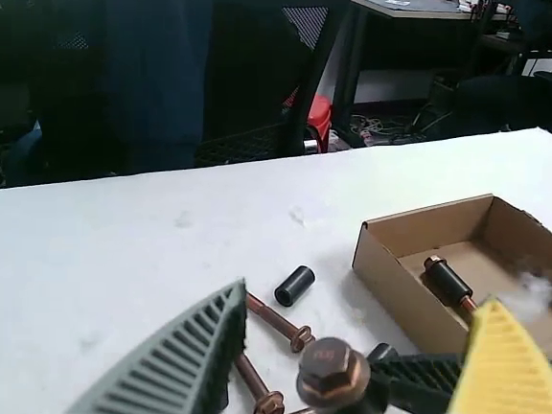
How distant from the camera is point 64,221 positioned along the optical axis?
0.438 meters

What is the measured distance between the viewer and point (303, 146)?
3.107ft

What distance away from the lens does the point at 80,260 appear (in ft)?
1.284

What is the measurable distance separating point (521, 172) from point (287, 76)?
0.415 metres

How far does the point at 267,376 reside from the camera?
0.972 feet

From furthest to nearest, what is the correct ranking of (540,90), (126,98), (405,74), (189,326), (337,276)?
(405,74), (540,90), (126,98), (337,276), (189,326)

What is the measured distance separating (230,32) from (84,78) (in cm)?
20.5

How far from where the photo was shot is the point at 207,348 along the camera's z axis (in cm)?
9.6

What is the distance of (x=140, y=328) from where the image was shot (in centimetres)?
32.8

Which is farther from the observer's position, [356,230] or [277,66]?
[277,66]

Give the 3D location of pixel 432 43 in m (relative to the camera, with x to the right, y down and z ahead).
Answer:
(0.932, -0.973, 2.572)

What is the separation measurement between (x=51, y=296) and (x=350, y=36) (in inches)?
96.27

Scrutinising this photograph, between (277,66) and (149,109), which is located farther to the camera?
(277,66)

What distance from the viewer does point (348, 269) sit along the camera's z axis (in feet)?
1.290

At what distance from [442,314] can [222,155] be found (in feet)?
2.017

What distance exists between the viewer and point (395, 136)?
2.512 m

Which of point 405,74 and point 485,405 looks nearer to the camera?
point 485,405

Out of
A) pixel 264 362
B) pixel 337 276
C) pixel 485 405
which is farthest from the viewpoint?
pixel 337 276

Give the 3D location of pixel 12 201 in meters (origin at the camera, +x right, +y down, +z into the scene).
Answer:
(-0.281, -0.006, 0.463)

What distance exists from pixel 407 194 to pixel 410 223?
136 millimetres

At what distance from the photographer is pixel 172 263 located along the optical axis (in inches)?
15.42

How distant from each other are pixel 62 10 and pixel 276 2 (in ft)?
0.893

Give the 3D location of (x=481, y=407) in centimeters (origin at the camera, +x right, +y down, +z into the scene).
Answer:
(3.8, 3.7, 8.2)
